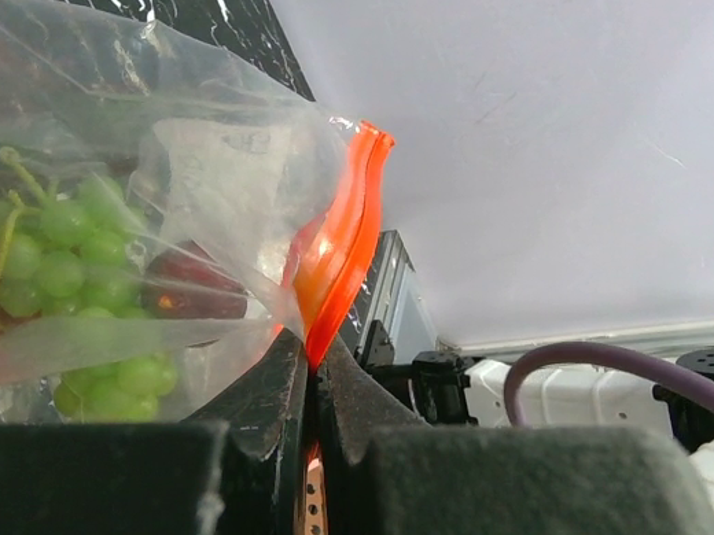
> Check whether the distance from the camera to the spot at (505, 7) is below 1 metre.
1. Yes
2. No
1
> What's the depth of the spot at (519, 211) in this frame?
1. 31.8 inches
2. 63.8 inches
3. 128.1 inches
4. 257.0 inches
1
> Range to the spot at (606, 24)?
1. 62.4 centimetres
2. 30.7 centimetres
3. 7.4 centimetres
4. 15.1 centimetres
1
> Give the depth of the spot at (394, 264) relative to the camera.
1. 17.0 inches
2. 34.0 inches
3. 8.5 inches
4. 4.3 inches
2
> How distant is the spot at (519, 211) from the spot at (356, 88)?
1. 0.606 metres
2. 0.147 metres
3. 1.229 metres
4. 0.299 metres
4
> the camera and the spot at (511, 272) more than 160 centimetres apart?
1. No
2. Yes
1
